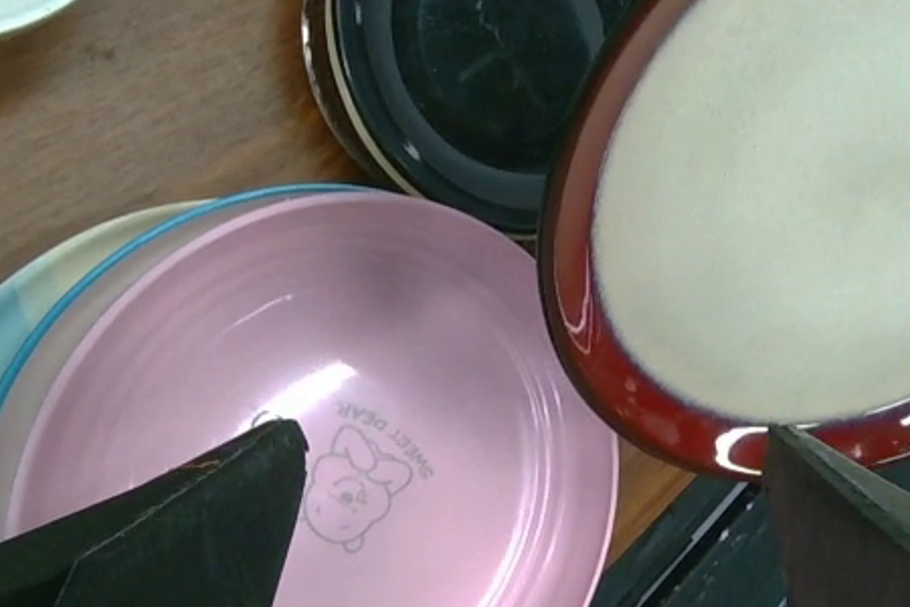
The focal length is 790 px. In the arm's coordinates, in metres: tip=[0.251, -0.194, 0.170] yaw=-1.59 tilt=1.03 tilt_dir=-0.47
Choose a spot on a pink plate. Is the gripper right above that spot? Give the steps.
Pink plate: at (375, 320)
Going straight down, the gripper lands at: (302, 395)
Gap right in the image ≈ 0.025 m
Gap up in the image ≈ 0.024 m
Image right, in the arm's axes = (cos(yaw), sin(yaw)) = (cos(-1.59), sin(-1.59)) = (-0.019, -1.000)
Image up, in the arm's axes = (-sin(yaw), cos(yaw)) = (1.000, -0.019)
Move = gap right × image right + gap up × image up = 0.025 × (-0.019, -1.000) + 0.024 × (1.000, -0.019) = (0.024, -0.025) m
Target = tip + move = (0.251, -0.194) + (0.024, -0.025) = (0.275, -0.219) m
Length of the move = √(0.024² + (-0.025)²) = 0.035 m
Lined up (within 0.02 m)? 0.035 ≥ 0.02, so no
